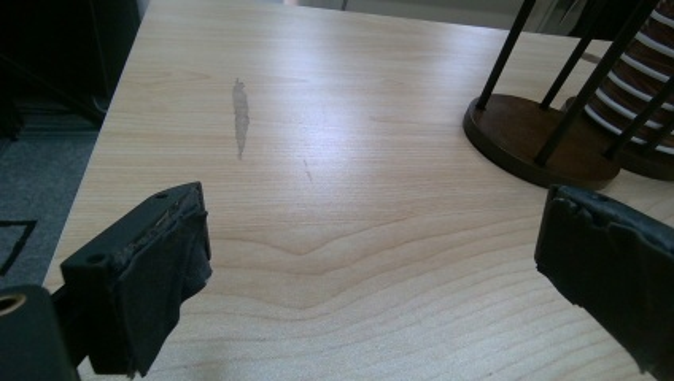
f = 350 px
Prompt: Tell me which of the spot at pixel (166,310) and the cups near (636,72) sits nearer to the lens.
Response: the spot at pixel (166,310)

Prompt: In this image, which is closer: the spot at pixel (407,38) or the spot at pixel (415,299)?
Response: the spot at pixel (415,299)

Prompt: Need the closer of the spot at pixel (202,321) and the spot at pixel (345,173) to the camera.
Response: the spot at pixel (202,321)

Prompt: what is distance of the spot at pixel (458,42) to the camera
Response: 416 millimetres

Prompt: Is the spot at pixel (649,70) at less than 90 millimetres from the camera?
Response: no

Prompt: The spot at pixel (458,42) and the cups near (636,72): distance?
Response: 212 millimetres

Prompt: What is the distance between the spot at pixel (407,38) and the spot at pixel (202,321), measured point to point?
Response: 371 millimetres

